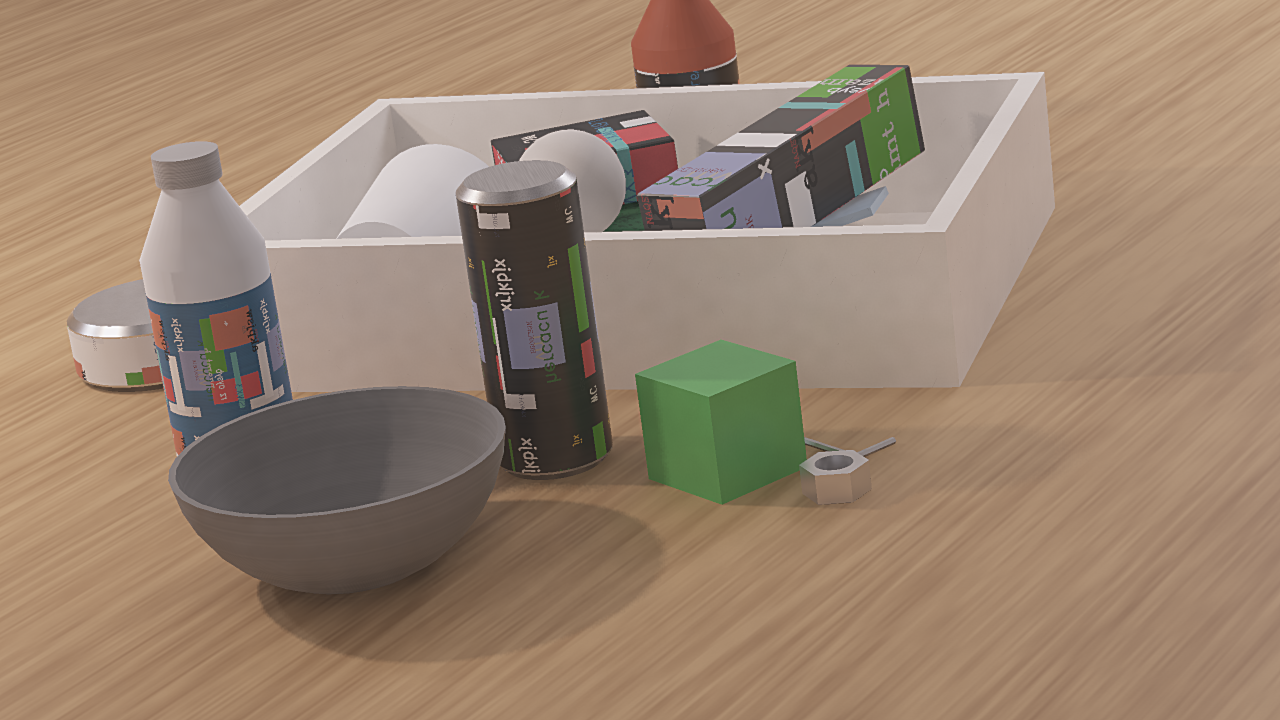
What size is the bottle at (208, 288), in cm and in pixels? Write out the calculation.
True size ≈ 12.6 cm
Edge pixels: (182, 143), (233, 419)
Size in pixels = √((233 - 182)² + (419 - 143)²) = 281 px
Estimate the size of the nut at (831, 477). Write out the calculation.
True size ≈ 2.9 cm
Edge pixels: (801, 480), (869, 474)
Size in pixels = √((869 - 801)² + (480 - 474)²) = 68 px
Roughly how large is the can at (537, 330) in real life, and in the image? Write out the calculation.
True size ≈ 14.0 cm
Edge pixels: (512, 162), (559, 477)
Size in pixels = √((559 - 512)² + (477 - 162)²) = 318 px
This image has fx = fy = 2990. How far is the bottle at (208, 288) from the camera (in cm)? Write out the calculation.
Distance = focal length · true size / size in pixels = 2990 · 12.6 / 281 = 134.1 cm
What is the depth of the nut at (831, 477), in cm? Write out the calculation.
Distance = focal length · true size / size in pixels = 2990 · 2.9 / 68 = 127.5 cm
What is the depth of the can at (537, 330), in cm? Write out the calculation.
Distance = focal length · true size / size in pixels = 2990 · 14.0 / 318 = 131.6 cm
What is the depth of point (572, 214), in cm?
128.9
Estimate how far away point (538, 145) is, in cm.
149.3
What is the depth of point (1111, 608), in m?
1.129
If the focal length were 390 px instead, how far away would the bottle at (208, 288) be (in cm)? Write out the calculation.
Distance = focal length · true size / size in pixels = 390 · 12.6 / 281 = 17.5 cm
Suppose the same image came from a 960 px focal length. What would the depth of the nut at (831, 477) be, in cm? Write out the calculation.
Distance = focal length · true size / size in pixels = 960 · 2.9 / 68 = 40.9 cm
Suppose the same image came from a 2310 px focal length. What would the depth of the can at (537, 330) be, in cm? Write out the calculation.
Distance = focal length · true size / size in pixels = 2310 · 14.0 / 318 = 101.7 cm
